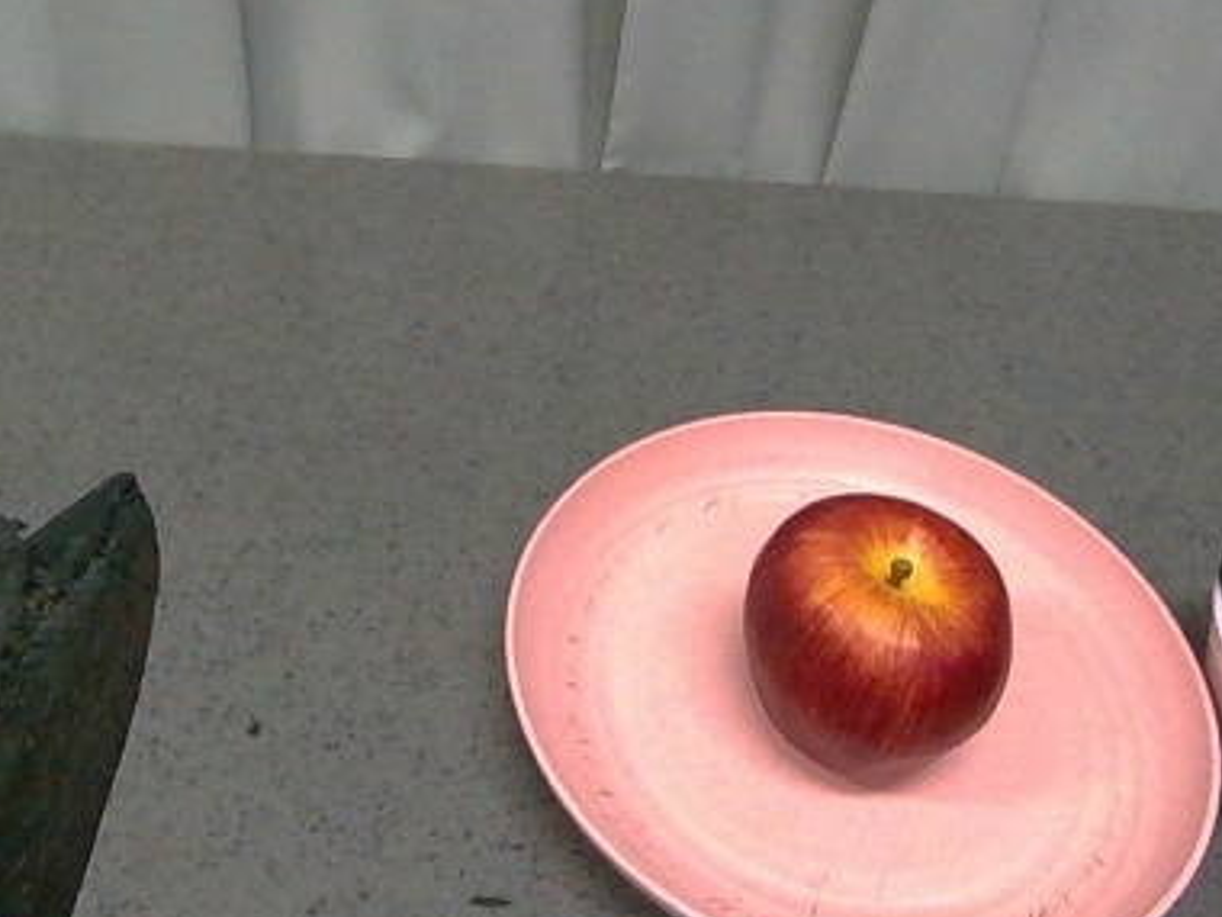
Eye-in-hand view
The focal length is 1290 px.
Input: If only the left half of the picture were kept, would the apple be cropped out?
Output: yes
Input: Of the left or right border of the picture, which does the plate @ (1037, 851) sit nearer to?
Output: right
Input: Which way should the apple slide to reach the farther side edge of the photo, left or right?
Output: left
